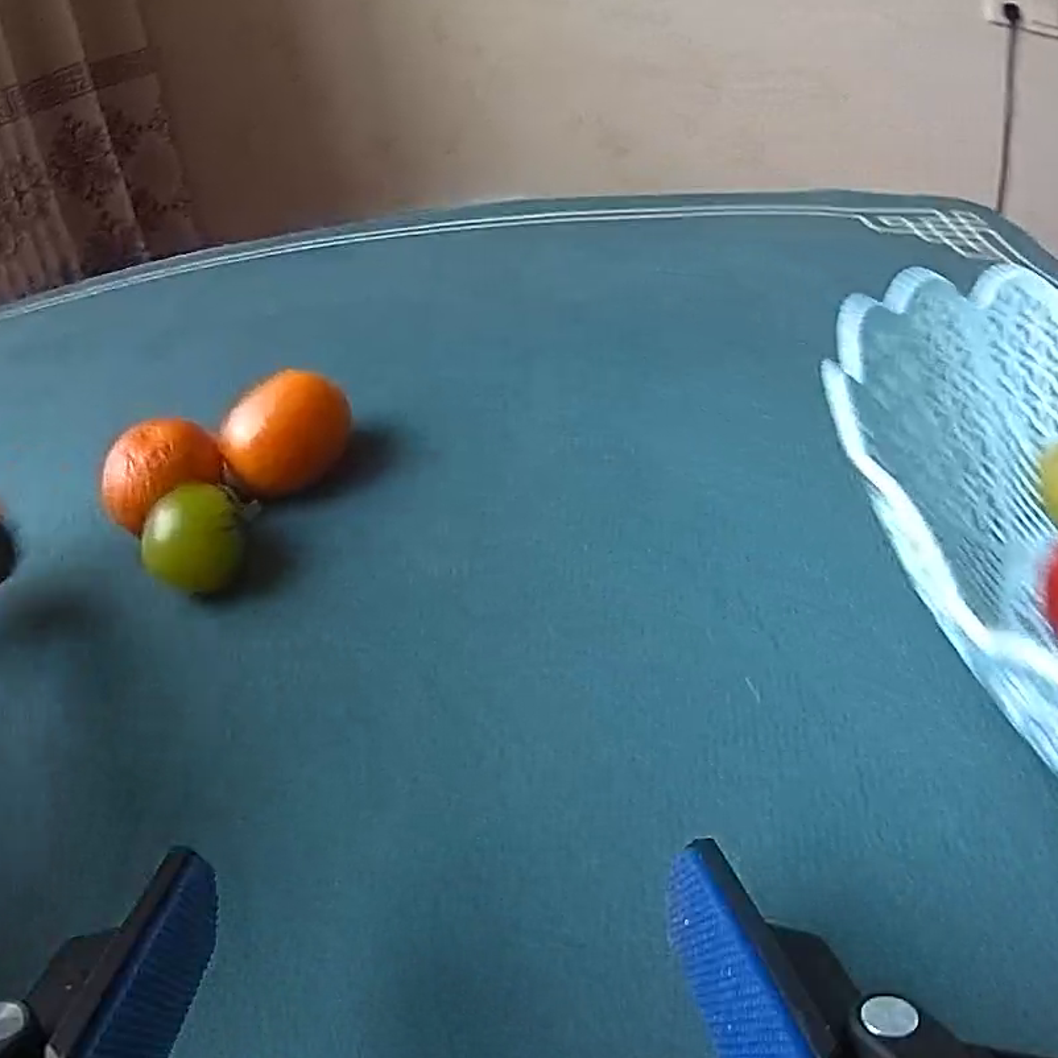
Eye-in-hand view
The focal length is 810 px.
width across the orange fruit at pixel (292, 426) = 4 cm
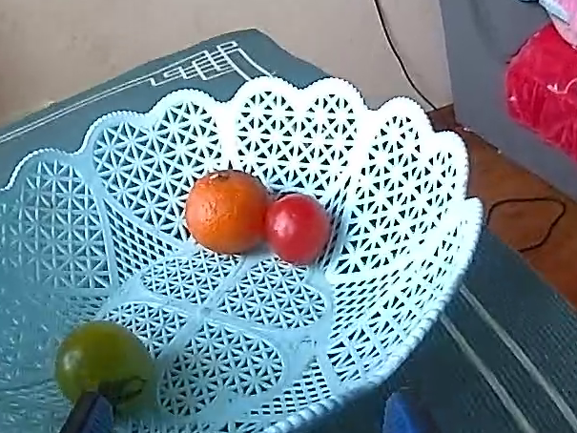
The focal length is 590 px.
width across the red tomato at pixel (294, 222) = 3 cm
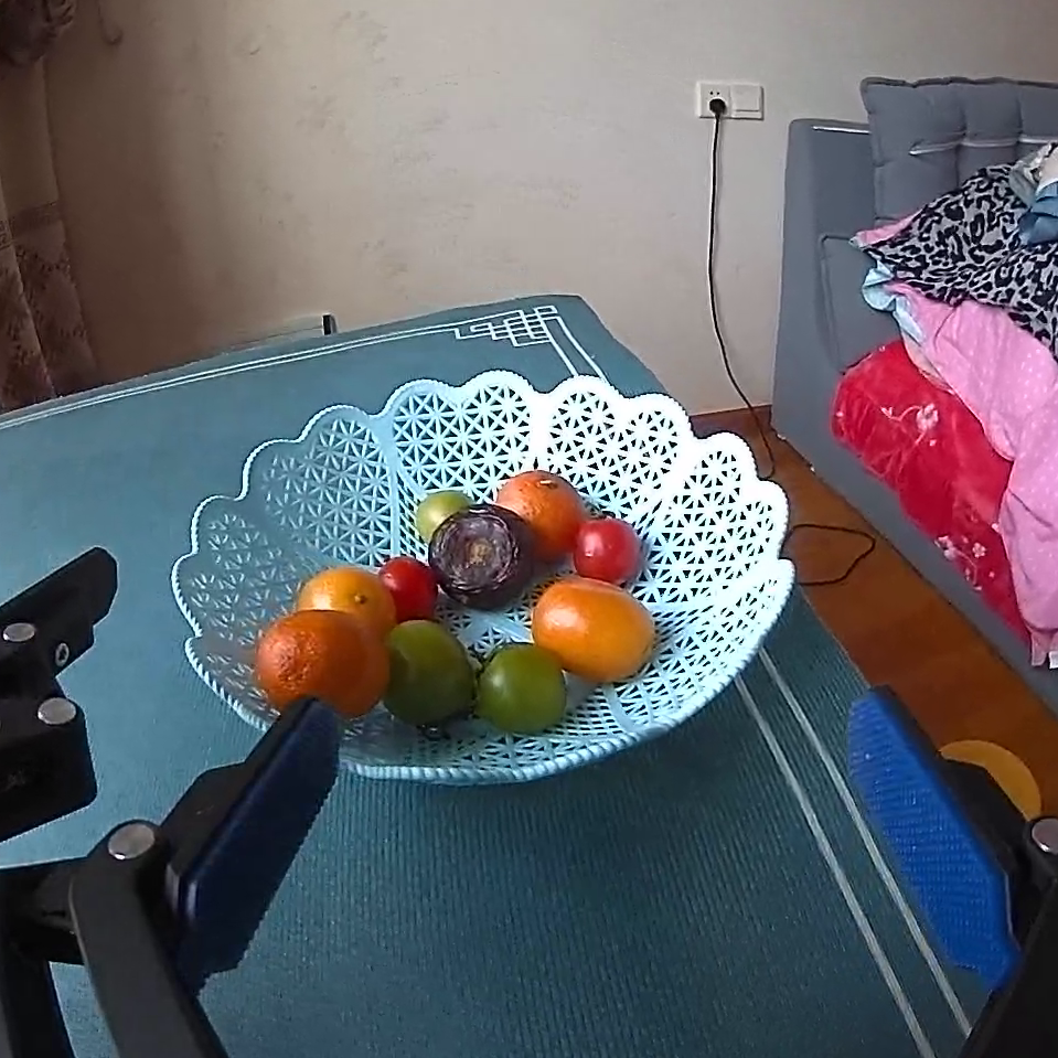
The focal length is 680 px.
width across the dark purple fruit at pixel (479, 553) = 4 cm
